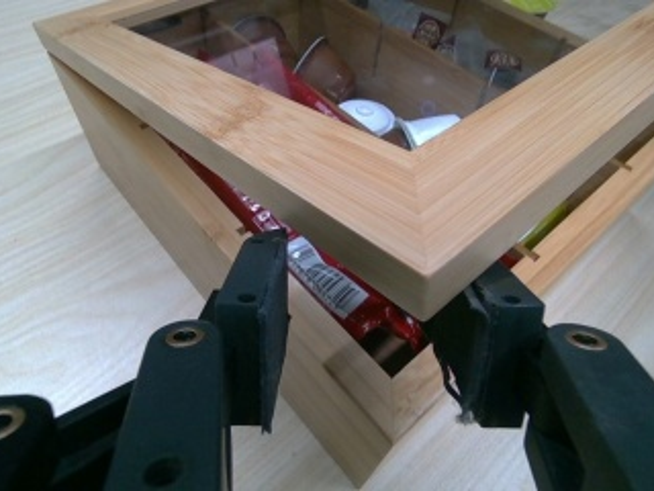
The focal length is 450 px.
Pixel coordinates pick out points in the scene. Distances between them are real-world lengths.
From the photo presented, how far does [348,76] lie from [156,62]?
13.1 cm

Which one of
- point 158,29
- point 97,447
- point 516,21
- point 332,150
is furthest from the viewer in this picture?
point 516,21

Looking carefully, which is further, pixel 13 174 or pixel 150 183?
pixel 13 174

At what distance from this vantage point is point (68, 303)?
0.211 metres

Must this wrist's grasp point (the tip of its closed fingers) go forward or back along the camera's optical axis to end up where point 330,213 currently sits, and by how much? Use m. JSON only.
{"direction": "back", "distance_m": 0.035}

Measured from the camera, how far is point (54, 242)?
23.1 centimetres

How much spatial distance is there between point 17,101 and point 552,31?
1.116 ft

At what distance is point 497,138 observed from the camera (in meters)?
0.089

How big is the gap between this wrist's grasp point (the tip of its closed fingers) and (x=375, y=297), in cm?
3.5

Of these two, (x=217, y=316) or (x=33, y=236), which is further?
(x=33, y=236)

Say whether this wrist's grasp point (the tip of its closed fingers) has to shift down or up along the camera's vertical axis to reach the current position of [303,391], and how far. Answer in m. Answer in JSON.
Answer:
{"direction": "down", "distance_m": 0.044}

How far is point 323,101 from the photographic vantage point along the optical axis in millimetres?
188

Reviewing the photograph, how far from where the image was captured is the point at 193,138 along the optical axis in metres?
0.111

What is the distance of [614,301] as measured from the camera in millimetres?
227

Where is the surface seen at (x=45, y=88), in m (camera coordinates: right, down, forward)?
(-0.199, -0.111, 0.309)

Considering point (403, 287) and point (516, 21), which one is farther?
point (516, 21)

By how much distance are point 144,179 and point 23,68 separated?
22.8 cm

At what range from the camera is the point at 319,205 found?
3.17 inches

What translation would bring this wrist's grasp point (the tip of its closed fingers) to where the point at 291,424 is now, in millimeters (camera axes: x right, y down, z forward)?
(-23, 67, 70)

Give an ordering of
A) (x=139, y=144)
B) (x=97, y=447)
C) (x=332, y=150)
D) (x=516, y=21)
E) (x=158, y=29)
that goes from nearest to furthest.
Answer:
(x=97, y=447) < (x=332, y=150) < (x=139, y=144) < (x=158, y=29) < (x=516, y=21)

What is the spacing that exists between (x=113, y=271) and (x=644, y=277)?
0.914ft

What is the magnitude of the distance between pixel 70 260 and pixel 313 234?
0.188m

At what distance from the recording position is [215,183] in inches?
6.67

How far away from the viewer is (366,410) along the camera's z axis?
11.3 centimetres

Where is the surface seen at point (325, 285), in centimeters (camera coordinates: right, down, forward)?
(0.0, 1.3, 14.9)

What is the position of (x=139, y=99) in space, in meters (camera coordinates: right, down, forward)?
(-0.059, -0.046, 0.139)

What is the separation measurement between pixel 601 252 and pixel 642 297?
0.100 ft
